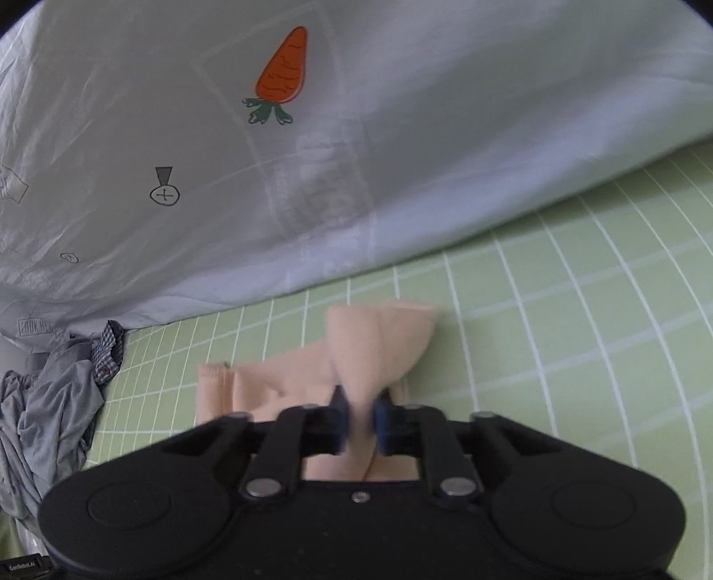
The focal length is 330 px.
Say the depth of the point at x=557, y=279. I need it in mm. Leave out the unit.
174

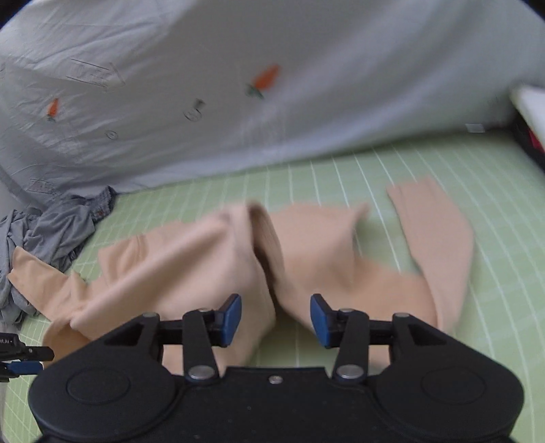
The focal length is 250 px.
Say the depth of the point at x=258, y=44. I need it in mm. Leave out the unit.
287

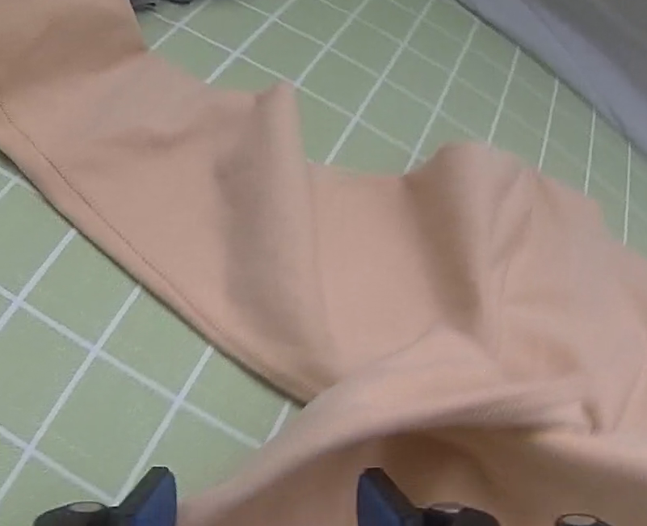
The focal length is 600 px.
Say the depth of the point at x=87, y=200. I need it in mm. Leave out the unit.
247

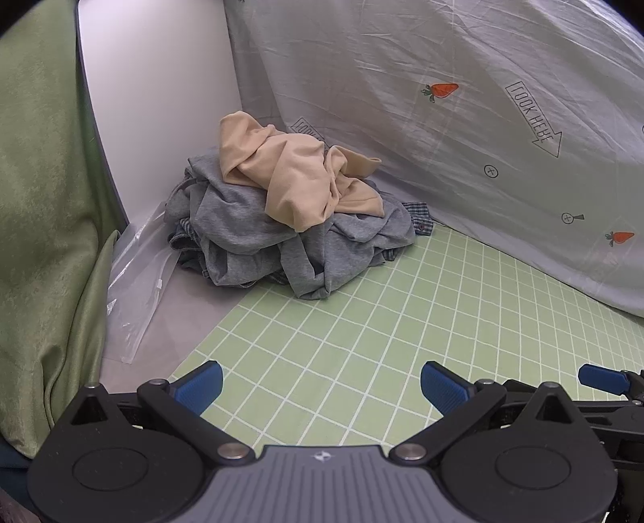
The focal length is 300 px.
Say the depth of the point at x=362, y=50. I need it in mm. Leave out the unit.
438

